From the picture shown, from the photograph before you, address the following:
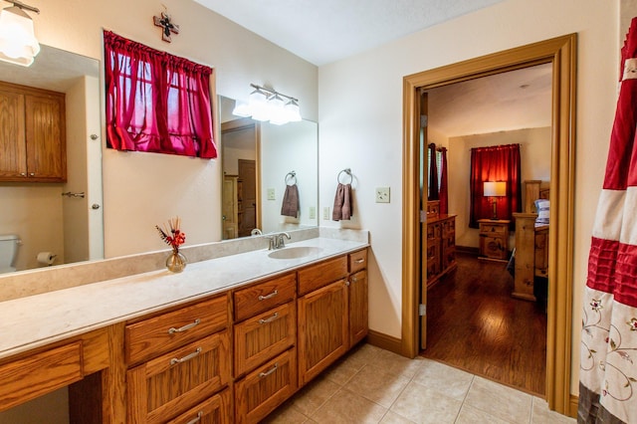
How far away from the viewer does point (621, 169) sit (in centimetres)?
130

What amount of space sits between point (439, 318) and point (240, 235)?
84.1 inches

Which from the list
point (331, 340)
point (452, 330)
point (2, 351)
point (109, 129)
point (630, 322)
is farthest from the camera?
point (452, 330)

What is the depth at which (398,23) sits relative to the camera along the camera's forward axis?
1995 mm

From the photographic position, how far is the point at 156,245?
164 centimetres

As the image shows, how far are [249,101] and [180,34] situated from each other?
0.54 meters

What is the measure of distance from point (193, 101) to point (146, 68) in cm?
28

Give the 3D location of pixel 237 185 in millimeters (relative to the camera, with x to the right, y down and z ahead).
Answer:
(-563, -183, 2072)

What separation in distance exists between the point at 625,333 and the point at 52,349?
6.64 ft

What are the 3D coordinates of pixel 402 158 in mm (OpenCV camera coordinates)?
(622, -394, 2209)

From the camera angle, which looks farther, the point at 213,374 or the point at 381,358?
the point at 381,358

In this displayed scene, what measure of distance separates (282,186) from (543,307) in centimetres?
304

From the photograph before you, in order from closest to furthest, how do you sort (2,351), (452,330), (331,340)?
(2,351) < (331,340) < (452,330)

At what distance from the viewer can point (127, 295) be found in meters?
1.23

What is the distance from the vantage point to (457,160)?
586 centimetres

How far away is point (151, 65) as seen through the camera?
159cm

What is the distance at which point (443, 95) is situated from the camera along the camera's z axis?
3377 millimetres

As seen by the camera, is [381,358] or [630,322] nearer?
[630,322]

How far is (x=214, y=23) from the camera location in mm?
1868

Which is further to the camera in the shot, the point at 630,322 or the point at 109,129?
the point at 109,129

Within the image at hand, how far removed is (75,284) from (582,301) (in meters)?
2.51

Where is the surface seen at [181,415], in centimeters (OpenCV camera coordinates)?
(-56, 83, 121)

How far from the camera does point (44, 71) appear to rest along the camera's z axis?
1.29 m
